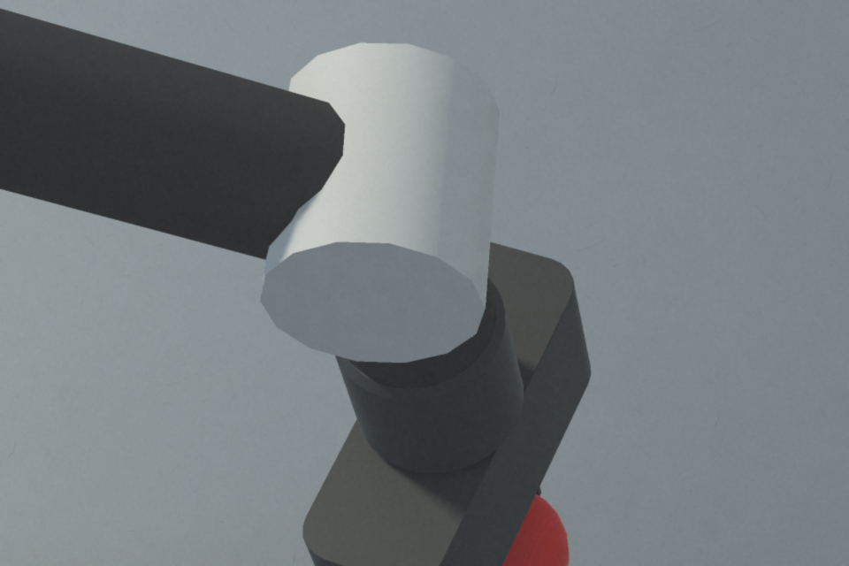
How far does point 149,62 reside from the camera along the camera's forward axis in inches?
32.04

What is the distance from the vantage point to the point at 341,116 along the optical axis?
0.831 m

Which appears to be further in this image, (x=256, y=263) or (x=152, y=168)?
(x=256, y=263)

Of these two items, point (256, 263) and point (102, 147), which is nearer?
point (102, 147)

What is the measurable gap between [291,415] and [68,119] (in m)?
0.477

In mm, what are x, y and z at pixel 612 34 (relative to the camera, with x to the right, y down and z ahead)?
(101, -133, 1375)

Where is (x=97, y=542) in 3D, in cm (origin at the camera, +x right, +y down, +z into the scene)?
(-15.6, 12.4, 122.2)

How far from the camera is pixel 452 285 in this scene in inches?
32.22

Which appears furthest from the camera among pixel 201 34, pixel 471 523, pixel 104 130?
pixel 201 34

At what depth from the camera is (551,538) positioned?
102.8cm

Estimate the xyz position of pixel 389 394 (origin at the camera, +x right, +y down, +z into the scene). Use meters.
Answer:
(-0.012, 0.039, 0.896)

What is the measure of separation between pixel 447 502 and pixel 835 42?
52.5 centimetres

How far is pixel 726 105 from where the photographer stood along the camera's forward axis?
1345 mm

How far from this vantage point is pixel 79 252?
131.5cm

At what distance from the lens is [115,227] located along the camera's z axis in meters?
1.322

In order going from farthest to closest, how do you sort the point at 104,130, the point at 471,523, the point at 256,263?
the point at 256,263 > the point at 471,523 > the point at 104,130

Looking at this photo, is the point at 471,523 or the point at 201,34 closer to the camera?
the point at 471,523

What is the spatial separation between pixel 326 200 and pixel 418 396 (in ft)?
0.351

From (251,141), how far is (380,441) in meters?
0.161

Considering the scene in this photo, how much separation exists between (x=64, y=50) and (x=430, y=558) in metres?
0.237

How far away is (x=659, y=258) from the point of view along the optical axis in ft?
4.247

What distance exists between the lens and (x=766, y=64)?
4.457ft

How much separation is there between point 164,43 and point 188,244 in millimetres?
133
